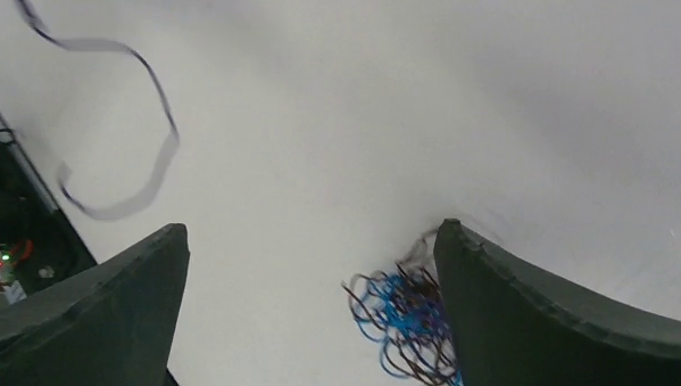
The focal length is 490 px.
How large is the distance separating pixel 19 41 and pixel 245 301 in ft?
1.394

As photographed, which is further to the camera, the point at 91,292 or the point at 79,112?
the point at 79,112

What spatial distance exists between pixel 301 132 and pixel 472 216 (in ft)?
0.494

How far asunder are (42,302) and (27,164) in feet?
1.820

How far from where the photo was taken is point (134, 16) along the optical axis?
474 millimetres

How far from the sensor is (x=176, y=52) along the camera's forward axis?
0.453m

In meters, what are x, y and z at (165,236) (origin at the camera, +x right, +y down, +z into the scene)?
(-0.046, 0.011, 0.126)

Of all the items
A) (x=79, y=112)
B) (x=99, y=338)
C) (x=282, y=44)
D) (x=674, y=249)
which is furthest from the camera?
(x=79, y=112)

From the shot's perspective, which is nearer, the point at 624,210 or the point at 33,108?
the point at 624,210

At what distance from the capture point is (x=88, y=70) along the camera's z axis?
19.87 inches

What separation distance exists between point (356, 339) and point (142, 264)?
30.3cm

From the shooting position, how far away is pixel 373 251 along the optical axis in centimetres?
38.2

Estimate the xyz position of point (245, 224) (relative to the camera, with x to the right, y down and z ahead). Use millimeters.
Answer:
(-85, 27, 426)

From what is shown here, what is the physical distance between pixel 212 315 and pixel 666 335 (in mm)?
416

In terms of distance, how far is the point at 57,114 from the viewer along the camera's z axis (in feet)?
1.718

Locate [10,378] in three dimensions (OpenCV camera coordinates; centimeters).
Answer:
(-4.2, 2.4, 6.0)

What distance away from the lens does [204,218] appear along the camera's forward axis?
444 mm

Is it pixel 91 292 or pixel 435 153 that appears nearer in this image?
pixel 91 292

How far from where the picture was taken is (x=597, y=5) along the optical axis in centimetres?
32.6

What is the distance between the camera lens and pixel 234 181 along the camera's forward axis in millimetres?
430

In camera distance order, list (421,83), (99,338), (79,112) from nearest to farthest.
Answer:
(99,338) < (421,83) < (79,112)

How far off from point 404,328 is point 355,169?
4.96 inches

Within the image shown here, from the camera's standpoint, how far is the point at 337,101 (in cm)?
39.1
